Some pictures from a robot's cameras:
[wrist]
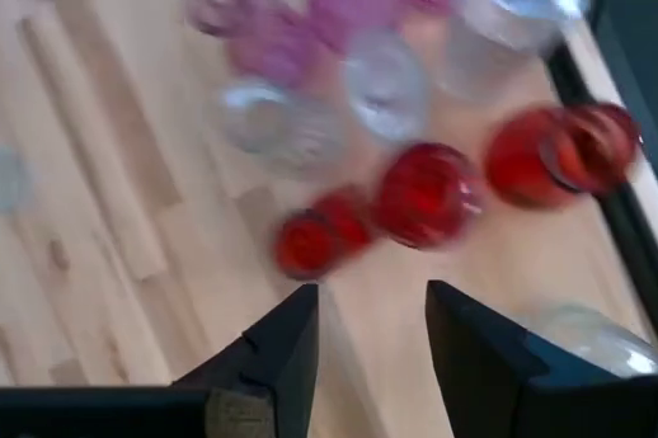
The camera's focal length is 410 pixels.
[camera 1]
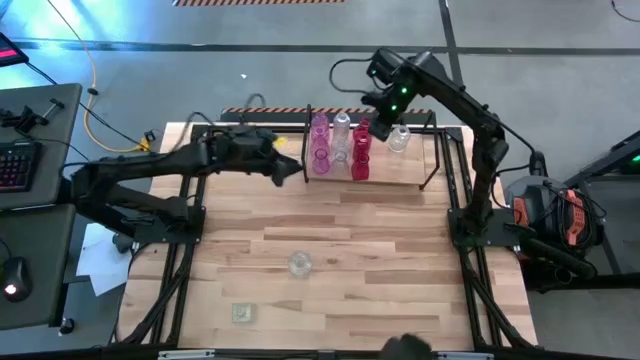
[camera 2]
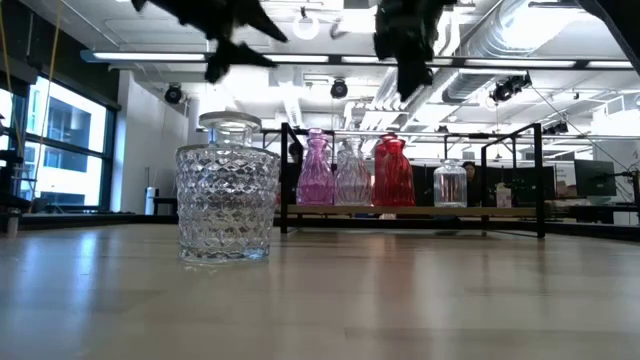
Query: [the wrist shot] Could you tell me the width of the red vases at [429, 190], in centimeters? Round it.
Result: 4
